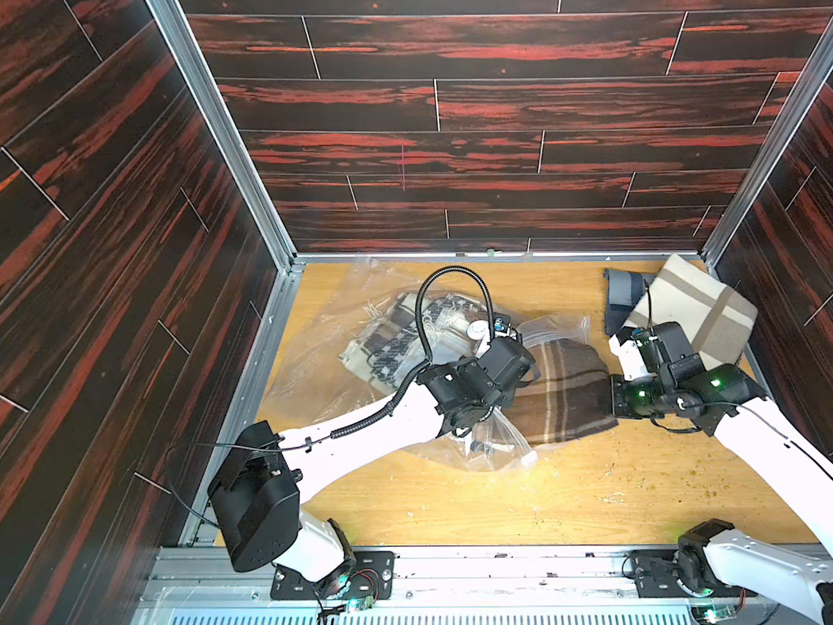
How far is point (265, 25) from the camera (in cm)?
79.4
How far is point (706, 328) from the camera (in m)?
0.998
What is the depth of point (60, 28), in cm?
59.4
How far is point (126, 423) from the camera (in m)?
0.707
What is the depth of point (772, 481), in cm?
48.7
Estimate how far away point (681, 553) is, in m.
0.668
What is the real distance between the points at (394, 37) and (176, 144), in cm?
45.1
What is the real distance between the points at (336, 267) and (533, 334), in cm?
64.1
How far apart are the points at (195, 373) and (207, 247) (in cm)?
25.6
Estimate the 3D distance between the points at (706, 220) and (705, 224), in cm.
2.0
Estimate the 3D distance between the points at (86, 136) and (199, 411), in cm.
52.4
